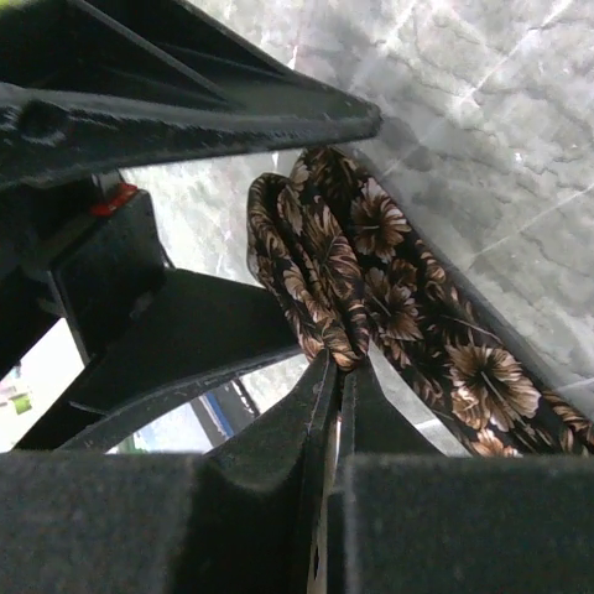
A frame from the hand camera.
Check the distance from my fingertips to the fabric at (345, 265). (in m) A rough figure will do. 0.03 meters
